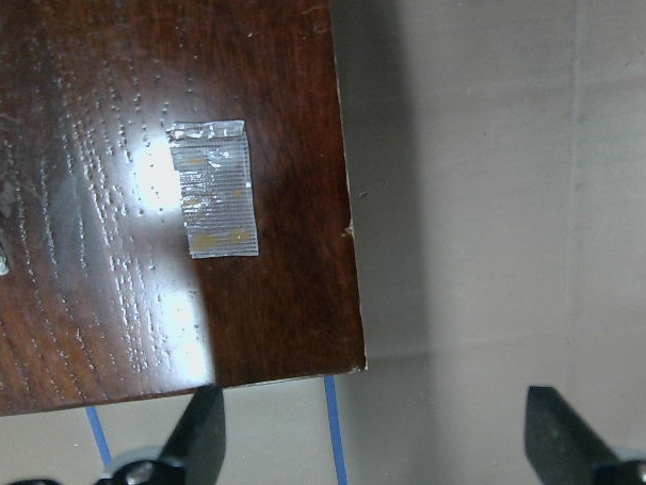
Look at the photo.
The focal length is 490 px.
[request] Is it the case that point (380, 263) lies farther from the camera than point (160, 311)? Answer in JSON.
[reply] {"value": true}
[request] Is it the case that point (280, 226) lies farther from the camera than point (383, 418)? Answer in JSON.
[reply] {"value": false}
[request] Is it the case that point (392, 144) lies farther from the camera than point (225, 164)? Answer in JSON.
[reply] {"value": true}
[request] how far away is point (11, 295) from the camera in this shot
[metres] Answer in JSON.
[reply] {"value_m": 0.228}
